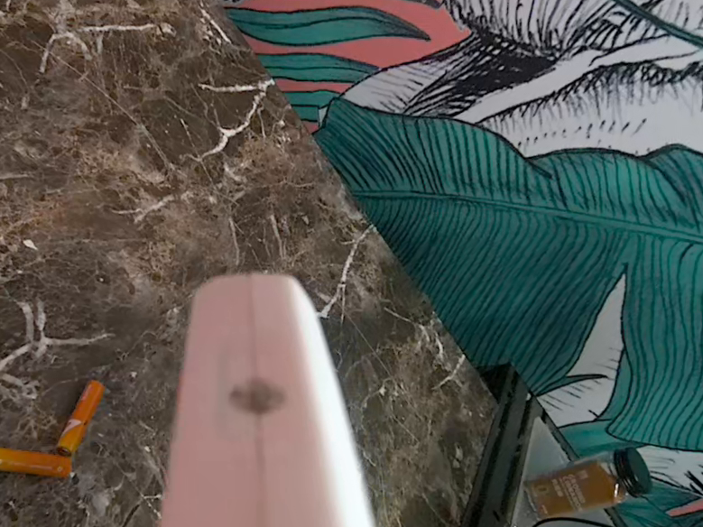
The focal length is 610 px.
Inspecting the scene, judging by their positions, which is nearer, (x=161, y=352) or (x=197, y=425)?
(x=197, y=425)

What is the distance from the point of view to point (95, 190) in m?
0.404

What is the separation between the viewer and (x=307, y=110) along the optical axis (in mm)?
729

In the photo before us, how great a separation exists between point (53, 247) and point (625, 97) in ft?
1.695

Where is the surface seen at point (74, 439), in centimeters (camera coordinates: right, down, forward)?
(-15.3, 9.0, 30.7)

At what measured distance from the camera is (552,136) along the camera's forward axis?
2.126 ft

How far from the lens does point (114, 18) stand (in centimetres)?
49.9

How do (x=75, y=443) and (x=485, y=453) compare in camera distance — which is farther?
(x=485, y=453)

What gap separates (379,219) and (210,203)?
11.59 inches

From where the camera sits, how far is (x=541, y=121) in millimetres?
647

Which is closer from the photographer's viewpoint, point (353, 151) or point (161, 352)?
point (161, 352)

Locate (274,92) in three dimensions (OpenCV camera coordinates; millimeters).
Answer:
(-84, -162, 639)

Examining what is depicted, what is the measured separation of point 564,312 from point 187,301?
45.4cm

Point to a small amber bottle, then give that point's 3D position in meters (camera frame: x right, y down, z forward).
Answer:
(586, 484), at (0.223, 0.203, 0.612)

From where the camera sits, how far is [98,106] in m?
0.443

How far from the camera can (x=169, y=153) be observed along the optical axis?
1.566ft

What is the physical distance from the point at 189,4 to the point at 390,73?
218mm

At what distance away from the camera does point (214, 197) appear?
495mm
